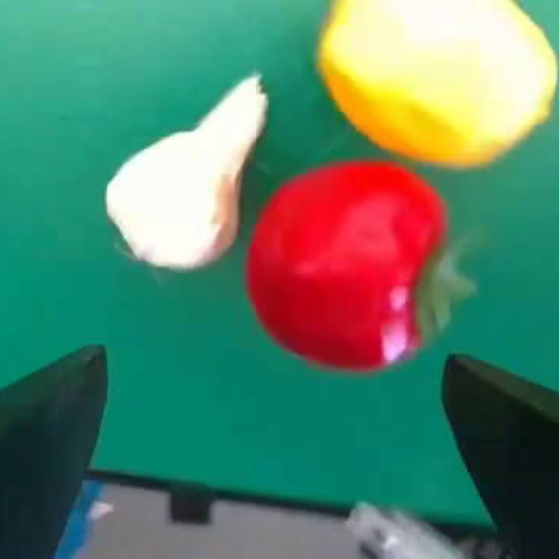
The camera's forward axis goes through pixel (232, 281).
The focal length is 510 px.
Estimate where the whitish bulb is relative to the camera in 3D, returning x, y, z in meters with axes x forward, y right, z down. (0.163, -0.018, -0.031)
